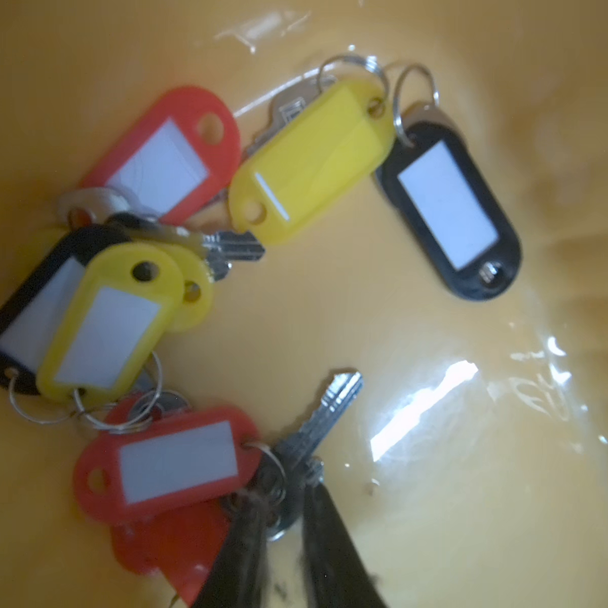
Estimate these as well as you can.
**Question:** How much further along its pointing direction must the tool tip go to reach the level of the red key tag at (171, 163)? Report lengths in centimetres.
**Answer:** 2.4cm

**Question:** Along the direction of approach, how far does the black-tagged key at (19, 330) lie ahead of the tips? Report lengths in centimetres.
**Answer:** 0.9cm

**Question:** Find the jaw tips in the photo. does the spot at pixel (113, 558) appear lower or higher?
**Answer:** lower

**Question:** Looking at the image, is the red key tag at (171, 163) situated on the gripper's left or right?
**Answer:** left

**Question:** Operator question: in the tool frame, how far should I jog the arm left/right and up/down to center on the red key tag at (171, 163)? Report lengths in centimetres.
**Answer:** left: 2.7cm; up: 8.0cm

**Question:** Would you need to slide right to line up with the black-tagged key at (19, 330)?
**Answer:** no

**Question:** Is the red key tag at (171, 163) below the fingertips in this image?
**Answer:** no

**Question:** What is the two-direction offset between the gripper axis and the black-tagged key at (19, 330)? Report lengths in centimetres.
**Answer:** left: 6.5cm; up: 4.6cm

